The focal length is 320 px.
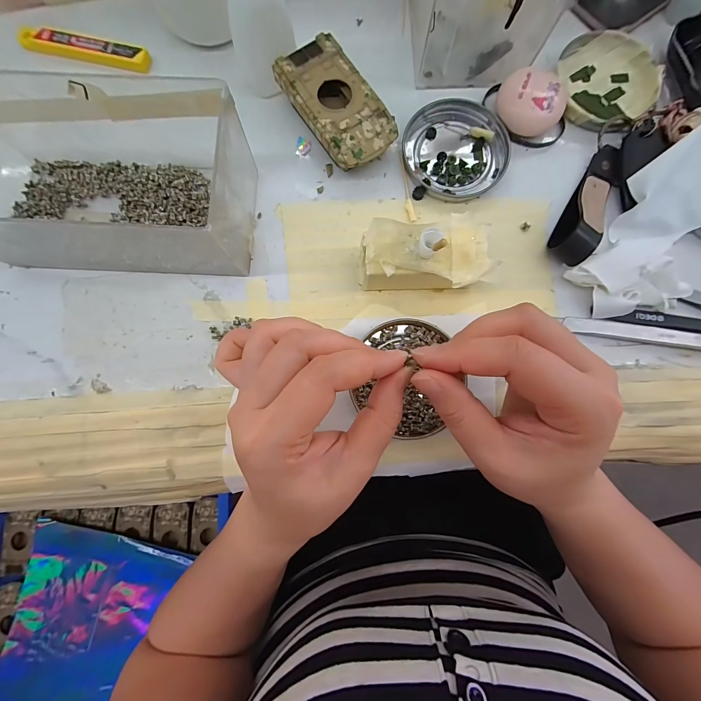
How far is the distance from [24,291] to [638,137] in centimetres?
46.2

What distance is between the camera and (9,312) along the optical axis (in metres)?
0.229

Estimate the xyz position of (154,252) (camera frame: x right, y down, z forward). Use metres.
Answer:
(-0.135, -0.068, 0.219)

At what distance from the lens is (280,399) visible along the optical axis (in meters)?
0.136

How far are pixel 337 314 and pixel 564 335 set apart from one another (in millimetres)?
138

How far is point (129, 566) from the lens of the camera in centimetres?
45.4

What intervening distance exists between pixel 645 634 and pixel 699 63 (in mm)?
444

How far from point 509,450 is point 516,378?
3.8 cm

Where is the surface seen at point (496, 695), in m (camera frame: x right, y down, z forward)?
(0.072, 0.171, 0.158)

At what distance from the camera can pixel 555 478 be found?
15.4 centimetres

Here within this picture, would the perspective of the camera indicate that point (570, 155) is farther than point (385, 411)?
Yes

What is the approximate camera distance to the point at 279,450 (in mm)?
130

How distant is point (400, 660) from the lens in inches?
6.77

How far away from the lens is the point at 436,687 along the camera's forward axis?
16.1 centimetres

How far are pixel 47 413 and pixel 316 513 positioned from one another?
20.5cm

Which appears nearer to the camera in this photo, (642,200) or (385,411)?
(385,411)

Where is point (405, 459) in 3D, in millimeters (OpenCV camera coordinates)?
(38, 75, 219)

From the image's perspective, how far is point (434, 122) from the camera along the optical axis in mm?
250

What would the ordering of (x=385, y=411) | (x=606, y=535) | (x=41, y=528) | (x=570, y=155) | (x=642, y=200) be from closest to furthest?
(x=385, y=411) < (x=606, y=535) < (x=642, y=200) < (x=570, y=155) < (x=41, y=528)

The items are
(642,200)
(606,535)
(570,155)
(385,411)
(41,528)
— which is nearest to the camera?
(385,411)

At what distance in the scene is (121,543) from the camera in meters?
0.454

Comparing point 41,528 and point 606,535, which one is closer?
point 606,535

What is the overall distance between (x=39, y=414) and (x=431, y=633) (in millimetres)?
289
